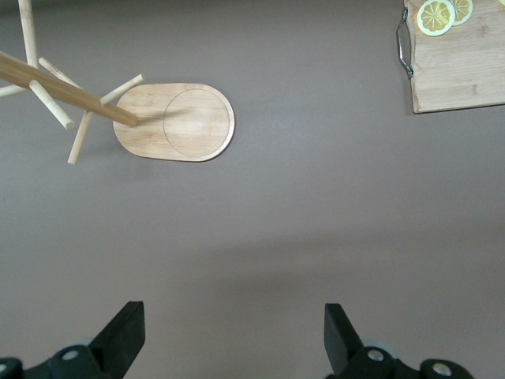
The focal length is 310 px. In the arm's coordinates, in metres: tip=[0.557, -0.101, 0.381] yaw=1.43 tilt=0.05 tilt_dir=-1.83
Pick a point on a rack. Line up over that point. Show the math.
Rack: pixel (72, 94)
Where the gripper would land: (260, 209)
Gap right in the picture: about -0.213 m
Gap up in the picture: about 0.166 m
Picture right, in the arm's axes = (cos(yaw), sin(yaw)) = (cos(1.43), sin(1.43)) = (0.140, 0.990)
Picture up, in the arm's axes = (-sin(yaw), cos(yaw)) = (-0.990, 0.140)
Move = gap right * picture right + gap up * picture up = -0.213 * (0.140, 0.990) + 0.166 * (-0.990, 0.140) = (-0.194, -0.188) m
New position = tip + move = (0.557, -0.101) + (-0.194, -0.188) = (0.363, -0.289) m
Distance to move = sqrt((-0.194)^2 + (-0.188)^2) = 0.270 m
Already lined up (within 0.02 m)? 0.270 >= 0.02, so no
